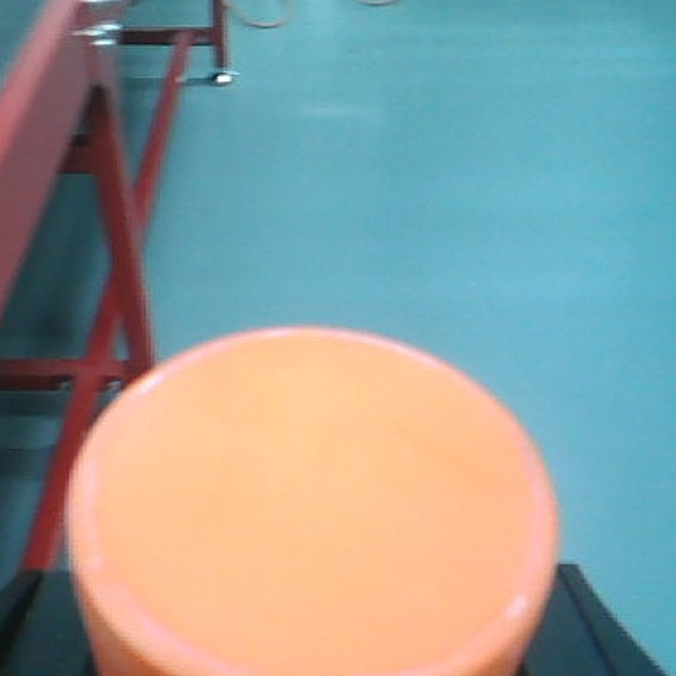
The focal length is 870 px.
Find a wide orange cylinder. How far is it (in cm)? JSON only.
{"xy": [314, 518], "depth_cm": 9.8}
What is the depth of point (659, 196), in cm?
202.7
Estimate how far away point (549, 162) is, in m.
2.143
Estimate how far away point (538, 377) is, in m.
1.630
